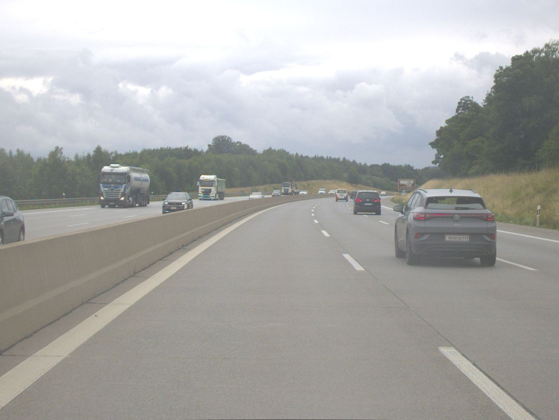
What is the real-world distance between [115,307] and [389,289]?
203 inches

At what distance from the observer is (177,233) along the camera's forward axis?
28.3m

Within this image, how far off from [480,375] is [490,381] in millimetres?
270

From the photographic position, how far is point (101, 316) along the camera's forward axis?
46.8ft

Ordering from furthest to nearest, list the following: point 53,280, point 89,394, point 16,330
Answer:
point 53,280 > point 16,330 > point 89,394

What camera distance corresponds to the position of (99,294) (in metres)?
16.0

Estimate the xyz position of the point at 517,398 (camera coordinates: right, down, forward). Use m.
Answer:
(1.81, 1.42, 9.14)

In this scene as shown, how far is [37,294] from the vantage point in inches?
501

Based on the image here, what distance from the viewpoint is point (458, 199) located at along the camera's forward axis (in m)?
23.1

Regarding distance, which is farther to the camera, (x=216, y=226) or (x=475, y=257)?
(x=216, y=226)

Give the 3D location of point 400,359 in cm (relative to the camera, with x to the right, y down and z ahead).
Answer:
(112, 137, 1111)

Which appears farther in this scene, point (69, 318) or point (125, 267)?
point (125, 267)

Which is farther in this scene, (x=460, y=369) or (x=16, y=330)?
(x=16, y=330)

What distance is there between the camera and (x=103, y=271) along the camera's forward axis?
1716 centimetres

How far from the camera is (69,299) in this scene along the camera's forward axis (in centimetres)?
1405

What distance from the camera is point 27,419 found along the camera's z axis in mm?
7986

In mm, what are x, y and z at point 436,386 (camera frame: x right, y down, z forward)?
(1257, 1394, 9556)

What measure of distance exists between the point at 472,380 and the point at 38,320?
4756mm

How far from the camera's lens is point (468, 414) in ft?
27.3

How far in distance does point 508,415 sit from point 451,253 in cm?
1464

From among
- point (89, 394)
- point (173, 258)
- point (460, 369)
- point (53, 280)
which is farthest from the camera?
point (173, 258)

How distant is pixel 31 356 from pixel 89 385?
1.62 m

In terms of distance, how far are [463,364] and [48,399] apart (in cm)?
389
